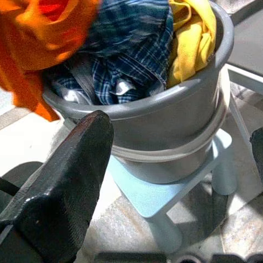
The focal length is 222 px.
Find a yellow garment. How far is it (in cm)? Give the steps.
Position in the image: (189, 32)
Opposite edges: (172, 43), (214, 44)
Span in the image = sqrt((214 - 172)^2 + (44 - 43)^2) = 42 px
True span ≈ 5.1 cm
Depth = focal length * true span / span in the image = 222 * 5.1 / 42 = 27.0 cm
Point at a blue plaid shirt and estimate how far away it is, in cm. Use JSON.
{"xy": [131, 49], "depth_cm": 26.0}
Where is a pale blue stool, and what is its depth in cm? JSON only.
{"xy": [164, 191], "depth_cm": 53.1}
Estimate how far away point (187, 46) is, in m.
0.262
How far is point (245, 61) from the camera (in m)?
0.548
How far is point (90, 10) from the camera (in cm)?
22.7
